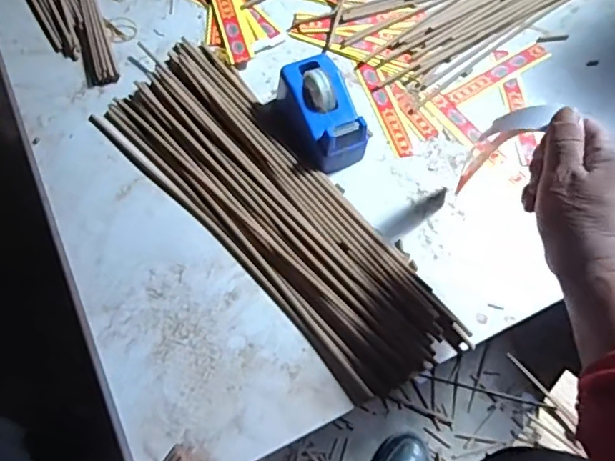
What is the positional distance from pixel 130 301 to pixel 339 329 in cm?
16.8

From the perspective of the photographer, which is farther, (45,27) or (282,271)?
(45,27)

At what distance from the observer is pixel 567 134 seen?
363 mm

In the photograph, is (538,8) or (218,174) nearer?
(218,174)

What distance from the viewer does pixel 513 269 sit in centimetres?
48.6

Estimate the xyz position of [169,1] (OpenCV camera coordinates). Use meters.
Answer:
(-0.154, -0.255, 0.589)

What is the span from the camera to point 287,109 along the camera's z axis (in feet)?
1.749

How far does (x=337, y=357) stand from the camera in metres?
0.439

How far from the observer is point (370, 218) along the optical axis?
495 mm

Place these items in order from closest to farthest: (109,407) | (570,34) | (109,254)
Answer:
(109,407) < (109,254) < (570,34)

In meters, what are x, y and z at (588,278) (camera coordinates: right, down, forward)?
(0.161, 0.026, 0.338)

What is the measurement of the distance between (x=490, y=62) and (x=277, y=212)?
293mm

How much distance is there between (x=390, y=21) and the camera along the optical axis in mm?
600

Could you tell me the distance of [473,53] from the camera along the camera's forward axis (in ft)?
1.949

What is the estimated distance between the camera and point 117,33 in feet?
1.826

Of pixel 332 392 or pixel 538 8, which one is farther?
pixel 538 8

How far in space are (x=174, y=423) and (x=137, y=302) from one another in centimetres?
9.7

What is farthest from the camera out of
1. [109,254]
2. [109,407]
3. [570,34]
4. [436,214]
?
[570,34]

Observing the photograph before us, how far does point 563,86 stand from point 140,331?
0.482m

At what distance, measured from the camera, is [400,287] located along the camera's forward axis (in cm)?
45.8

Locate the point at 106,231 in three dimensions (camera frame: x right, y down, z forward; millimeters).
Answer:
(-174, 1, 469)

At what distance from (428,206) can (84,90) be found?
0.351 metres

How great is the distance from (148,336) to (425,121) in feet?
1.076
